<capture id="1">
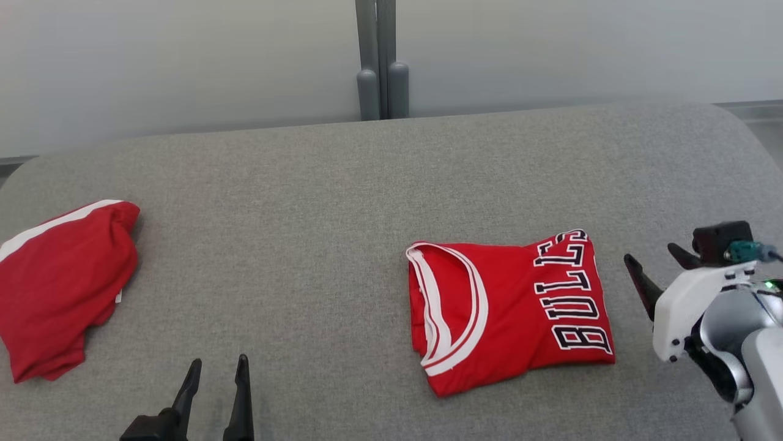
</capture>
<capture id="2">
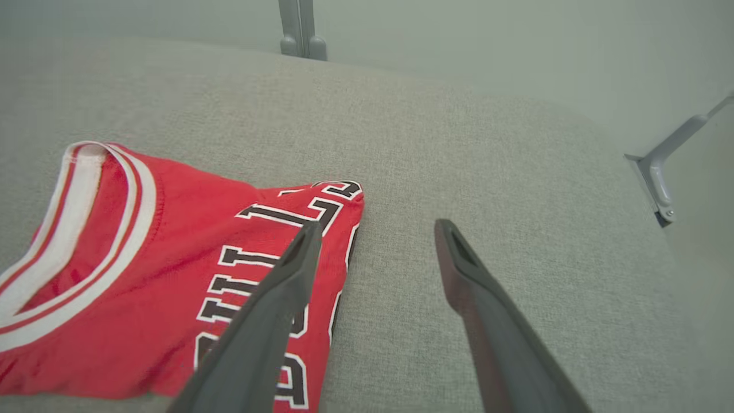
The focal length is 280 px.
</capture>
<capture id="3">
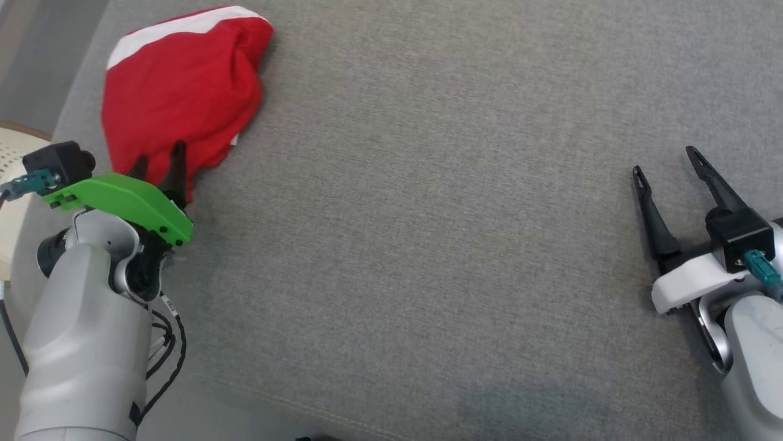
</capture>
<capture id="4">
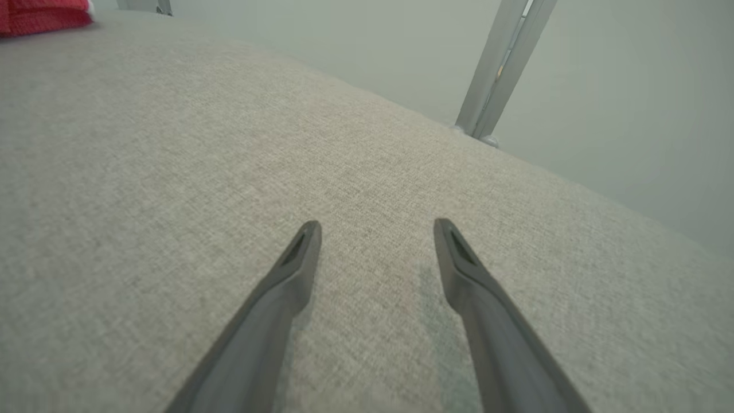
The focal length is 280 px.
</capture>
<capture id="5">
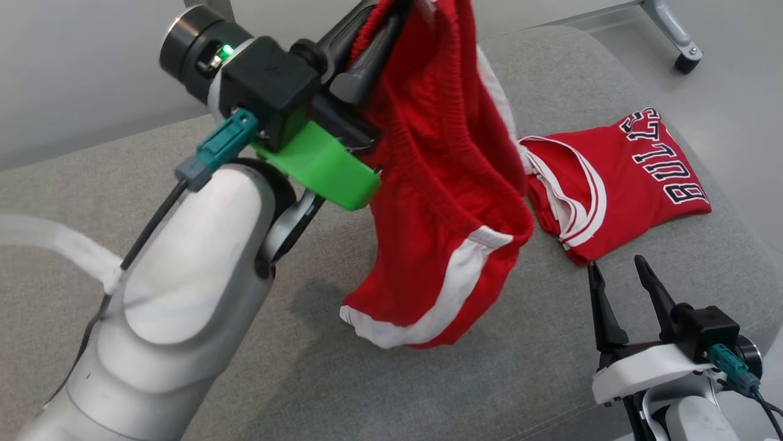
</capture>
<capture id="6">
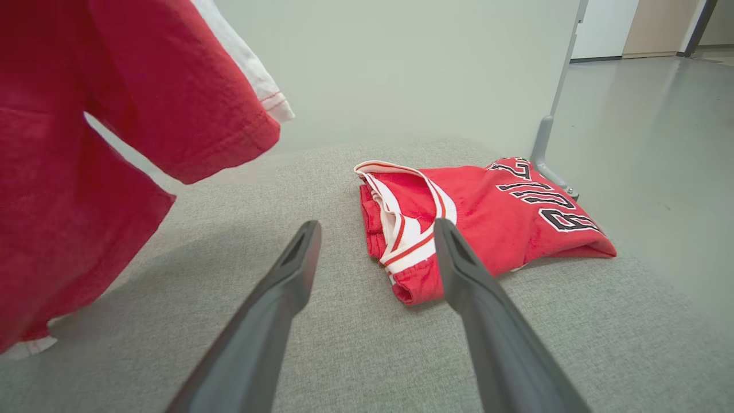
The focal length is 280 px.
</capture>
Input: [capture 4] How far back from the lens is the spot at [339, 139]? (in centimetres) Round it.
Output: 18
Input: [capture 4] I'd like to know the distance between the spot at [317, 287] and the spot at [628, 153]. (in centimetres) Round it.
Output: 55
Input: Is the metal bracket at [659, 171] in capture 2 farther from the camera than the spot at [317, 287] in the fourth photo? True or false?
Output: true
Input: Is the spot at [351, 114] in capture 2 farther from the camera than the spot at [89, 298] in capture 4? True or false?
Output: true
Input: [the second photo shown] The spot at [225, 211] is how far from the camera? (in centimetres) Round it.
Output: 20
